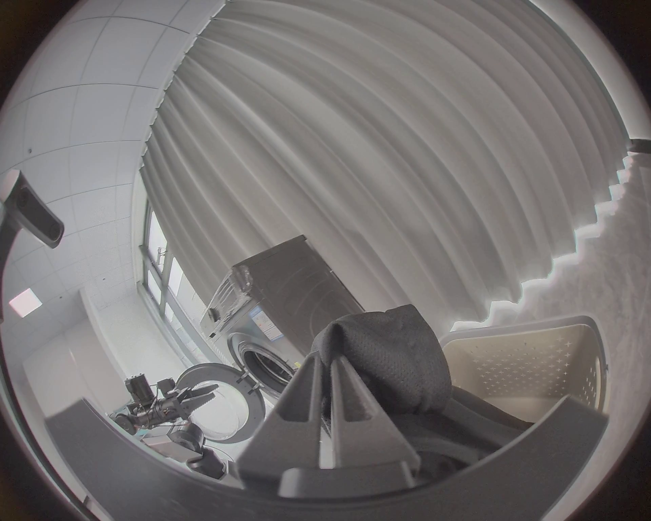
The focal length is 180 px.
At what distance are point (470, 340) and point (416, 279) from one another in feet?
1.336

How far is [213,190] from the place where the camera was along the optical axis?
1.002 m

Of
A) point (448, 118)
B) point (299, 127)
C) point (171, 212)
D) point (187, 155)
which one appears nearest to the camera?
point (448, 118)

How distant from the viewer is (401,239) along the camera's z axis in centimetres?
72.4

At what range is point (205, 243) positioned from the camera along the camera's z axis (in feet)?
3.738

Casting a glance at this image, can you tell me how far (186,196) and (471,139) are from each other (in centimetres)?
169.2

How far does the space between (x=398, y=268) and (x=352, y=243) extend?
0.236 metres

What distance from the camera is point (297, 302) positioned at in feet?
1.795

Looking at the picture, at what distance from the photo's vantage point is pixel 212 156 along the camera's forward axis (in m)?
0.878

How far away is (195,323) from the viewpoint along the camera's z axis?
2262 millimetres

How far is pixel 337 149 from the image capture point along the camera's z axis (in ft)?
2.218

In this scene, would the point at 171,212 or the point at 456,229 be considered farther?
the point at 171,212

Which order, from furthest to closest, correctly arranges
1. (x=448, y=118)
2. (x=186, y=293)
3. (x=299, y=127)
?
(x=186, y=293)
(x=299, y=127)
(x=448, y=118)

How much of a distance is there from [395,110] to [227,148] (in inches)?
36.17

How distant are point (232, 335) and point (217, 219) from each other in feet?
2.658

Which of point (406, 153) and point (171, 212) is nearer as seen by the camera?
point (406, 153)

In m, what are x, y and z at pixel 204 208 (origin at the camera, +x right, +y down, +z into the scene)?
(-0.851, -0.364, 1.061)

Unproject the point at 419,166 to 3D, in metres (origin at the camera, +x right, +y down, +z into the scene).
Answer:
(0.359, -0.359, 0.578)

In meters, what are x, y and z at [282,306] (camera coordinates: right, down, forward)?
(-0.128, 0.136, 0.498)

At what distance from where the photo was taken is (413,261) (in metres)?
0.724

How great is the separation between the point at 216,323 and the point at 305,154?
78.4cm

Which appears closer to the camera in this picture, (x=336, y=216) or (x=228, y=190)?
(x=336, y=216)

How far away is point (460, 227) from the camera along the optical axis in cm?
58.8
